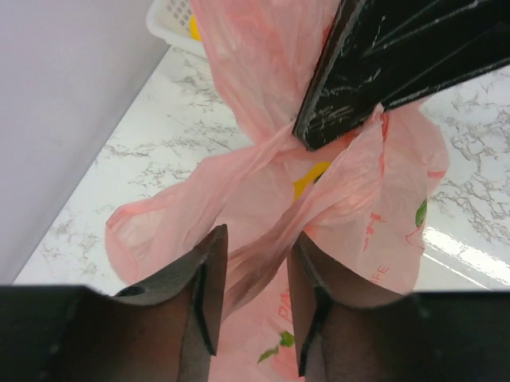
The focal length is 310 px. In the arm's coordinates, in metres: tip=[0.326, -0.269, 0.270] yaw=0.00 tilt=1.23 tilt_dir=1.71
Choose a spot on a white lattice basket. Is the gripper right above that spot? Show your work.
White lattice basket: pixel (167, 20)
Spot straight below the gripper: (333, 270)
Offset right in the picture: about -0.202 m
Offset up in the picture: about 0.361 m
Picture right, in the arm's axes = (cos(yaw), sin(yaw)) = (cos(0.00), sin(0.00)) = (1.000, 0.000)
Picture up, in the arm's axes = (-sin(yaw), cos(yaw)) = (0.000, 1.000)
Move = offset right * picture right + offset up * picture up = -0.202 * (1.000, 0.000) + 0.361 * (0.000, 1.000) = (-0.202, 0.361) m
Goal = tip + move = (0.326, -0.269) + (-0.202, 0.361) = (0.124, 0.092) m
Length of the move = sqrt((-0.202)^2 + 0.361^2) = 0.414 m
Lined up (within 0.02 m)? 0.414 >= 0.02, so no
